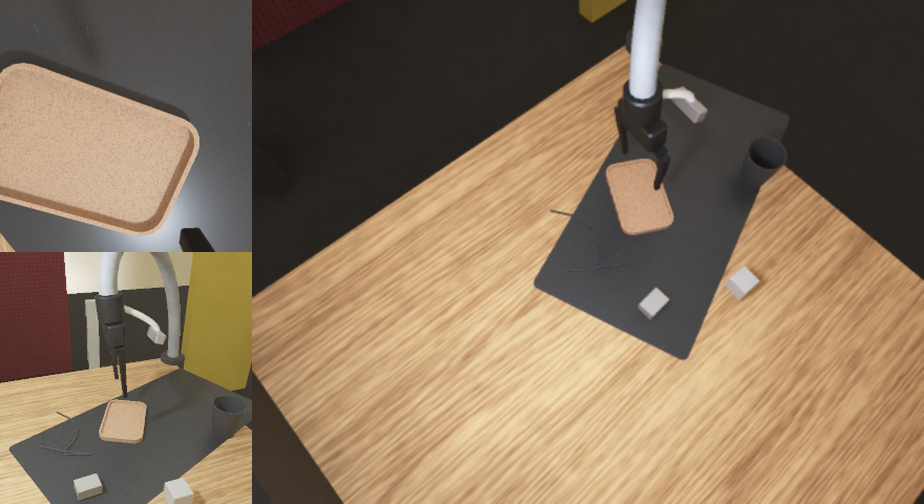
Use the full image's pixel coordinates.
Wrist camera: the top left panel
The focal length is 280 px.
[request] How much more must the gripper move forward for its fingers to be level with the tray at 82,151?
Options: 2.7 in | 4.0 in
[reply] 4.0 in
